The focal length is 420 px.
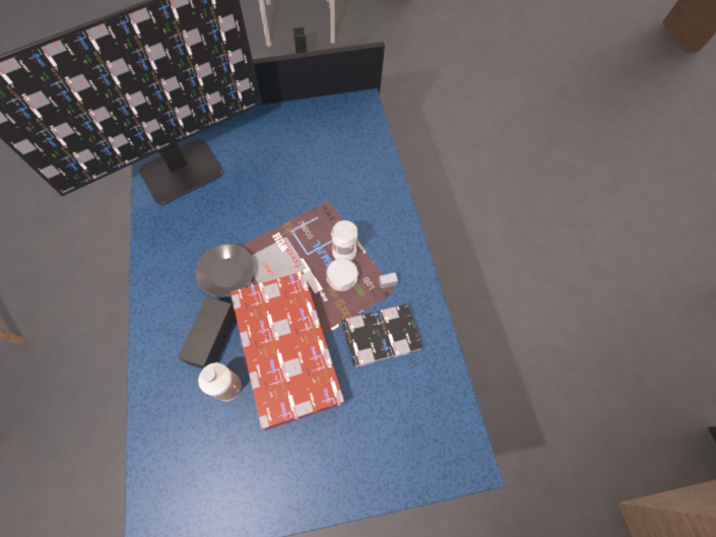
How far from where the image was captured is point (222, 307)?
100.8 cm

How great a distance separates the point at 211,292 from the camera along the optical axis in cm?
107.9

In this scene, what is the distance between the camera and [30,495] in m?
1.43

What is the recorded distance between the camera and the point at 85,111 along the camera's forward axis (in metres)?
0.94

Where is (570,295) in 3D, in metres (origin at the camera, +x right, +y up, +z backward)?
(0.913, -0.120, -1.840)

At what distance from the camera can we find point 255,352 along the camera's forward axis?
3.223ft

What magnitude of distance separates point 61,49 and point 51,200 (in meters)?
1.44

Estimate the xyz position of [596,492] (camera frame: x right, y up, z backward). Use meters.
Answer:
(0.847, -0.800, -1.523)

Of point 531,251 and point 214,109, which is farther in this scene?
point 531,251

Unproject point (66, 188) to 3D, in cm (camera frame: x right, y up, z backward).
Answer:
(-76.9, 21.1, -106.6)

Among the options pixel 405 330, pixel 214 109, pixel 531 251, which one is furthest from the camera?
pixel 531 251

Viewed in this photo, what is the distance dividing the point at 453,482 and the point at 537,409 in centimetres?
84.7

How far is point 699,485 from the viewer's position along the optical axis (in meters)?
1.51

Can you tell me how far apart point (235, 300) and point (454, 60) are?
208.7cm

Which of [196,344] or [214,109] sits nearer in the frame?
[196,344]

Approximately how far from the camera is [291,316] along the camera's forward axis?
40.31 inches

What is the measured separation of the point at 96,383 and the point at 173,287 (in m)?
0.83

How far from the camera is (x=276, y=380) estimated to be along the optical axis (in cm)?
95.8

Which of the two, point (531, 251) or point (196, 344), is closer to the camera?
point (196, 344)

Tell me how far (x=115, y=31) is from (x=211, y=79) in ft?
0.84

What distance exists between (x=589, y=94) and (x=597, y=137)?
30.4cm

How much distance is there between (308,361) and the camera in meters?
0.98

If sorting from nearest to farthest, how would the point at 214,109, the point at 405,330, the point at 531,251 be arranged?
the point at 405,330
the point at 214,109
the point at 531,251
